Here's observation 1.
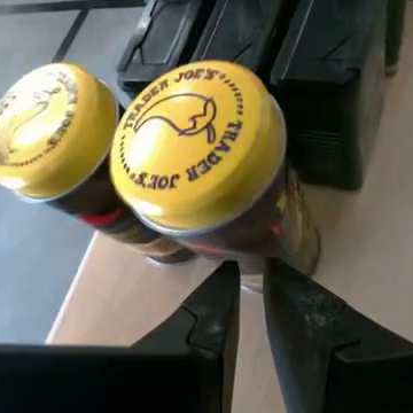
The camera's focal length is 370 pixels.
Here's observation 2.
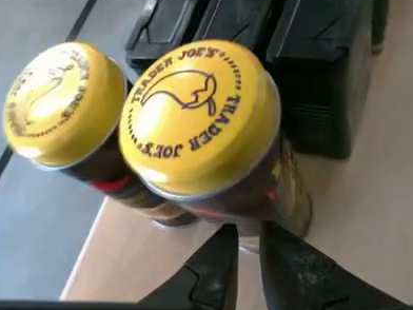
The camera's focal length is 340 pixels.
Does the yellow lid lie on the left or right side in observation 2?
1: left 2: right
1
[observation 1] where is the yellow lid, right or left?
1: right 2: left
2
